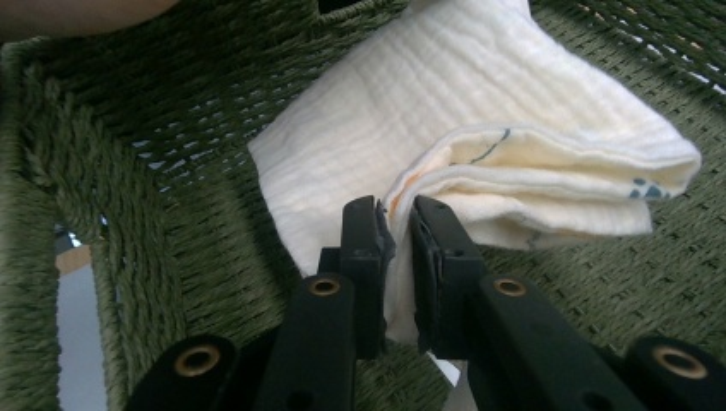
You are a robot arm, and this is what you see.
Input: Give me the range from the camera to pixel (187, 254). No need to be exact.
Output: Depth: 230 millimeters.
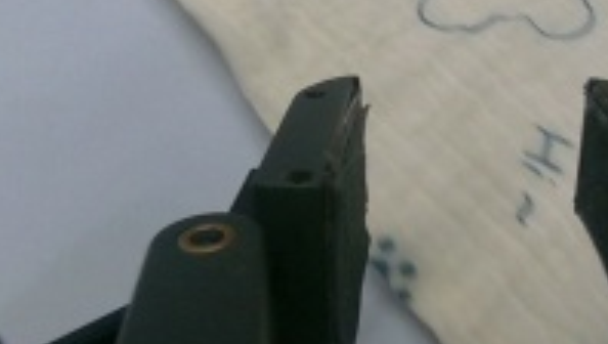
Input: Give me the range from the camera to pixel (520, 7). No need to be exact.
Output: Depth: 171 millimeters.
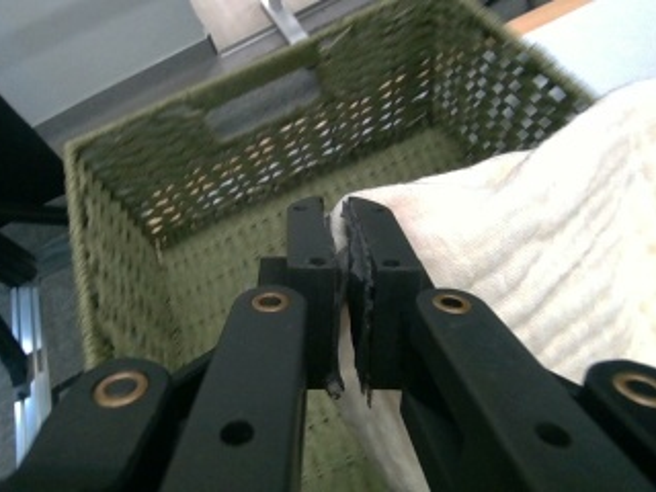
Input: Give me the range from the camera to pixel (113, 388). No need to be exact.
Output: Depth: 60 millimeters.
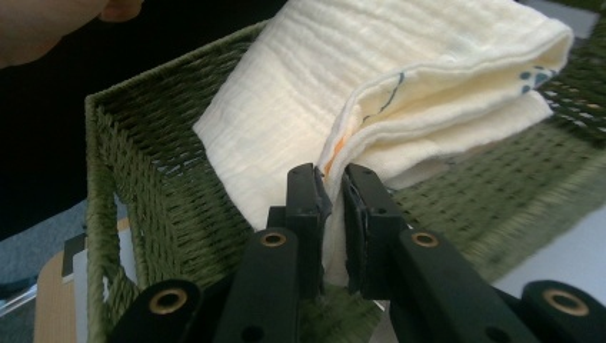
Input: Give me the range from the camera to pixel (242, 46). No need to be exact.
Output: Depth: 284 millimeters.
